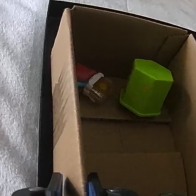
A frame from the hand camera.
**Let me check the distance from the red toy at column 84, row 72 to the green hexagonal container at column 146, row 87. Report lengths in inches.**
About 2.7 inches, straight-line.

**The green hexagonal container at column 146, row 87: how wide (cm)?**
4.6 centimetres wide.

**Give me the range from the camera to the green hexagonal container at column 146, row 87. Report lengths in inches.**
9.8 inches.

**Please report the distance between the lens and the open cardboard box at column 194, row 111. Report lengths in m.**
Its depth is about 0.237 metres.

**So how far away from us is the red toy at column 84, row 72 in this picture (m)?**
Its depth is about 0.264 metres.

